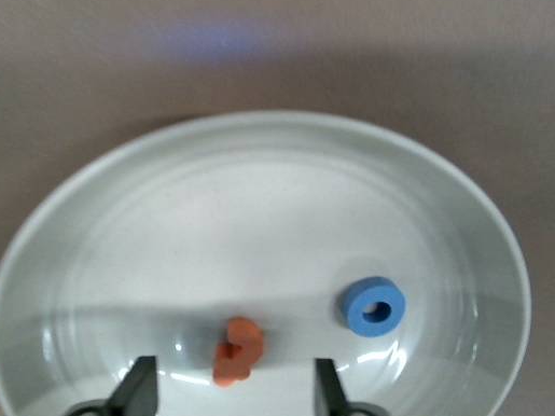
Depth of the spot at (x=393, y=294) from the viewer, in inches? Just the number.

6.4

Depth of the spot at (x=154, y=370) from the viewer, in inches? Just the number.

5.8

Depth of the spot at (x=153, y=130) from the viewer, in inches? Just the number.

5.5

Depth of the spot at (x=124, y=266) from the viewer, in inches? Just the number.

6.0

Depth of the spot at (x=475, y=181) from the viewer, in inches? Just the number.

6.2

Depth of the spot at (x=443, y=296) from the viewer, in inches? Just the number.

6.6

